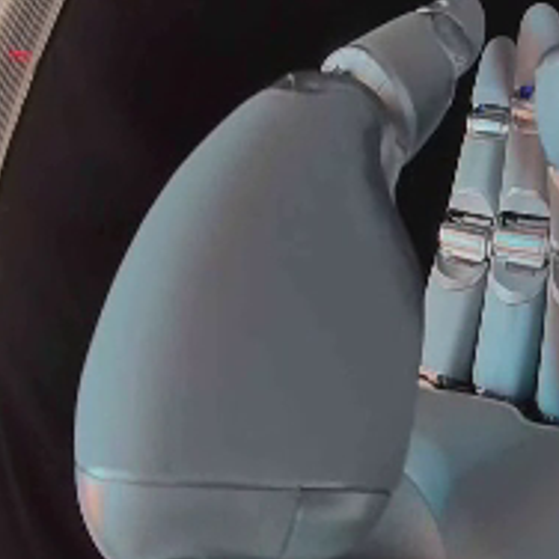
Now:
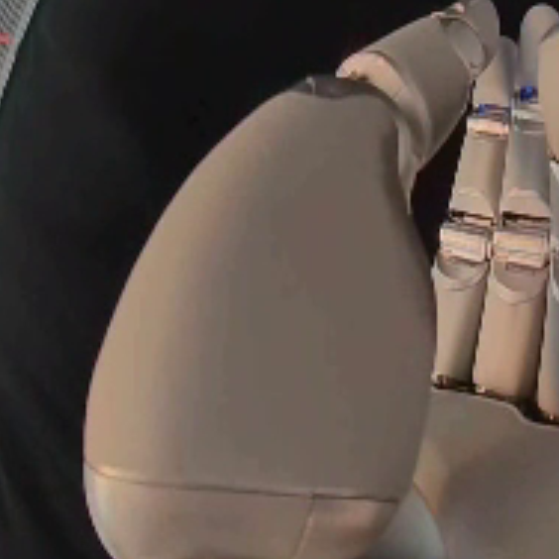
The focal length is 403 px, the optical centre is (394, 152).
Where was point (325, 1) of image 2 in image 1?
[342, 22]
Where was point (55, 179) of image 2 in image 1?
[70, 196]
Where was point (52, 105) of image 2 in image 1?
[68, 122]
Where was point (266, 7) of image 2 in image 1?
[282, 28]
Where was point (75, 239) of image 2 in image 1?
[90, 256]
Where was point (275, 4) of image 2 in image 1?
[291, 25]
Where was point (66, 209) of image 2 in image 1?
[82, 226]
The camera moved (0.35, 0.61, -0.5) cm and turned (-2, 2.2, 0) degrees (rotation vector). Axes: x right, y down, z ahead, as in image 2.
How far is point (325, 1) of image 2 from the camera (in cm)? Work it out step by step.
Same point in image 1: (342, 22)
Lens distortion: too large to triangulate
Estimated depth: about 69.7 cm
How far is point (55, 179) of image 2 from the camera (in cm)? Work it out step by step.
Same point in image 1: (70, 196)
Lens distortion: too large to triangulate
Estimated depth: about 78.3 cm
